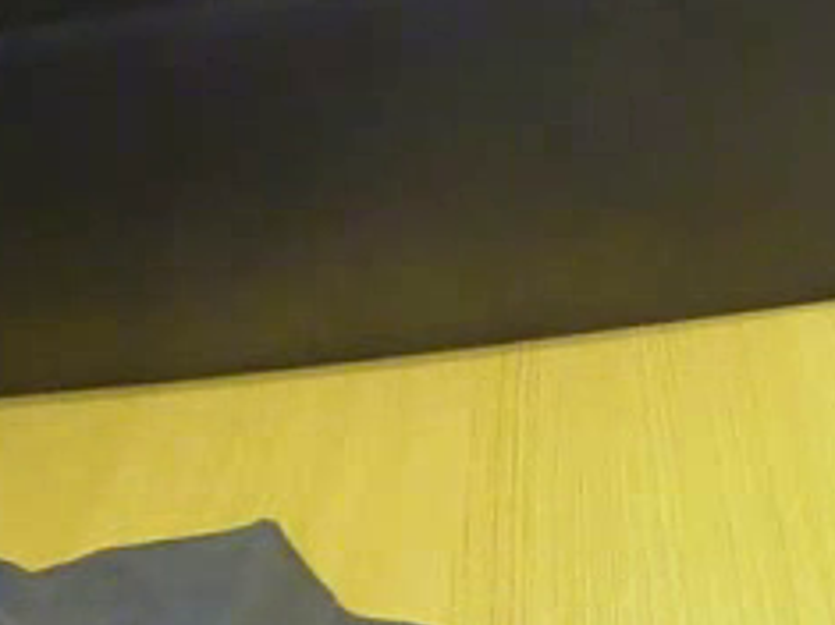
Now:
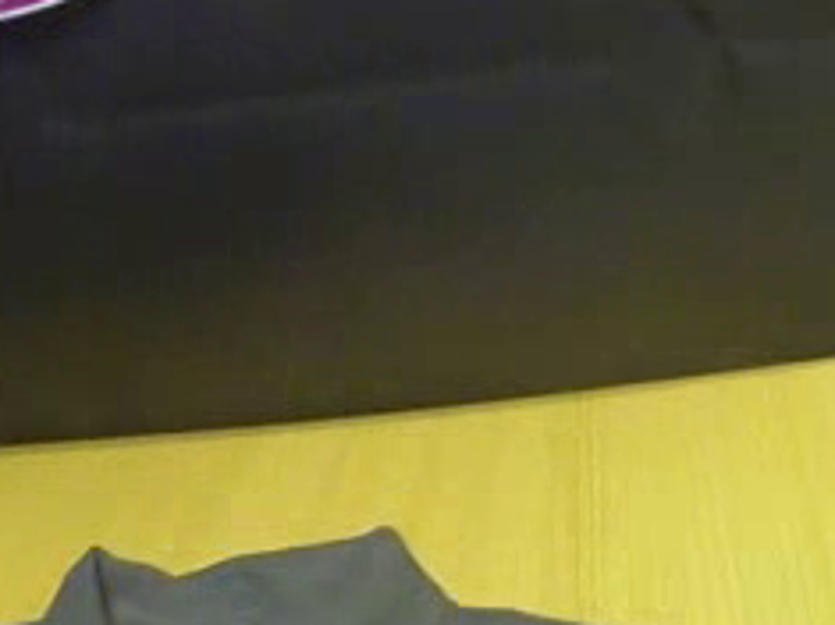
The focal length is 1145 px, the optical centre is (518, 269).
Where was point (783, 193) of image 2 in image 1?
[738, 121]
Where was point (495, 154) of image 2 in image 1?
[391, 77]
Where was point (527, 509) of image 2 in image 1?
[443, 491]
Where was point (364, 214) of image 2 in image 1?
[242, 150]
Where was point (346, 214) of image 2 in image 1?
[221, 151]
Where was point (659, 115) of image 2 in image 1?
[586, 28]
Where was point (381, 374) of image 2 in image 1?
[278, 330]
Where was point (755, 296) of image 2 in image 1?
[705, 239]
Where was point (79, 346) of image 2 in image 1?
out of view
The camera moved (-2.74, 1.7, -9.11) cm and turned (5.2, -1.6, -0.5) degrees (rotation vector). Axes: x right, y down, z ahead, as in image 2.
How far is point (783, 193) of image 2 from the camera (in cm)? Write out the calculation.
In image 1: (738, 121)
Lens distortion: too large to triangulate
Estimated depth ≈ 58.3 cm
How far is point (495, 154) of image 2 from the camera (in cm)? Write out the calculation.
In image 1: (391, 77)
Lens distortion: too large to triangulate
Estimated depth ≈ 56.5 cm
